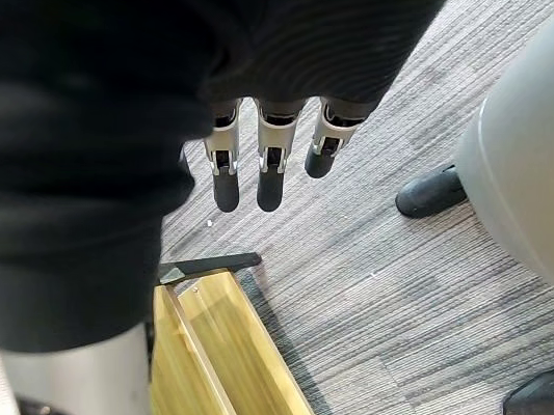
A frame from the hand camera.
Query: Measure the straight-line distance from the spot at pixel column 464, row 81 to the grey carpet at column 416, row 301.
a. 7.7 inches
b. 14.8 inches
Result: b. 14.8 inches
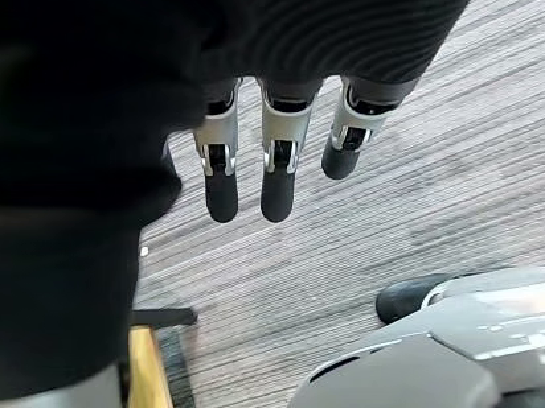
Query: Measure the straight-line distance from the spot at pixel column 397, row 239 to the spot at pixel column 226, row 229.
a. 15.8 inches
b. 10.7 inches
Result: b. 10.7 inches
